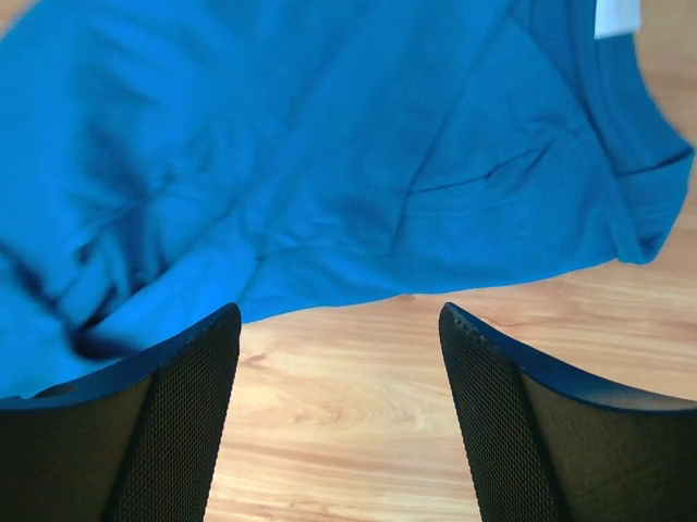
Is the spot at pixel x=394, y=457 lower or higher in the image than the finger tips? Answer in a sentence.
In the image, the spot at pixel x=394, y=457 appears lower than the finger tips.
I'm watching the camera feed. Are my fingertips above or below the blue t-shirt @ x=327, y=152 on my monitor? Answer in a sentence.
In the image, the fingertips are below the blue t-shirt @ x=327, y=152.
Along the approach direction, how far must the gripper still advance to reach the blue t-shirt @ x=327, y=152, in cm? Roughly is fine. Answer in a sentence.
Moving straight along its axis, the tool tip reaches the level of the blue t-shirt @ x=327, y=152 after 10 cm.
